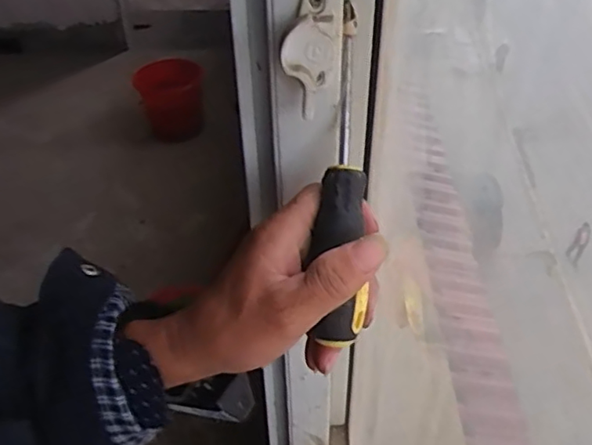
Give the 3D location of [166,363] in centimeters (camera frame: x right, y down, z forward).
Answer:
(-7.7, 8.3, 35.0)

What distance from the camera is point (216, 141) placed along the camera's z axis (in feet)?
8.216

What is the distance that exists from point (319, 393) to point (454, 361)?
46.36 inches

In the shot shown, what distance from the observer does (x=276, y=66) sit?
0.343m

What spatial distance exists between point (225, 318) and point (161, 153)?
2312mm

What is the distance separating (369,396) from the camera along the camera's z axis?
657 millimetres

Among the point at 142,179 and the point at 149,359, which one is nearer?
the point at 149,359

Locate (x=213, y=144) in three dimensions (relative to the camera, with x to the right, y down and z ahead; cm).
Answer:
(-35.1, -33.1, 250.8)

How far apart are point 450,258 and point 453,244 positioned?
6.2 cm

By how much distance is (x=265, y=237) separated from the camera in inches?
13.26

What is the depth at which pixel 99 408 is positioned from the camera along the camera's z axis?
36.9 cm

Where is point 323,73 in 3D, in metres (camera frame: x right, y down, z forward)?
(0.016, -0.085, 0.336)

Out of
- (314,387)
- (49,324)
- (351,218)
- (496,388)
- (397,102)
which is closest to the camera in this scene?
(351,218)

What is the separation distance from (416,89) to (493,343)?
3.934 feet

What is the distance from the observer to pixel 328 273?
0.322 meters

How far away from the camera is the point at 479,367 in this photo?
5.418ft

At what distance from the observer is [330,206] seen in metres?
0.348

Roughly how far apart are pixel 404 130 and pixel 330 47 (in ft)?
6.182

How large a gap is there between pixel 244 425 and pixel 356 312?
1.314 metres

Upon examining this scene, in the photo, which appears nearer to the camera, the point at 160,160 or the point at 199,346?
the point at 199,346

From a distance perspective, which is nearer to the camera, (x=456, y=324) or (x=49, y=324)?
(x=49, y=324)

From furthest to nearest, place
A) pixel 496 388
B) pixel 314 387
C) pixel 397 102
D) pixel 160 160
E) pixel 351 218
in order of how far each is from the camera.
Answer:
1. pixel 160 160
2. pixel 397 102
3. pixel 496 388
4. pixel 314 387
5. pixel 351 218

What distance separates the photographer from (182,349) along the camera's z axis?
13.71 inches
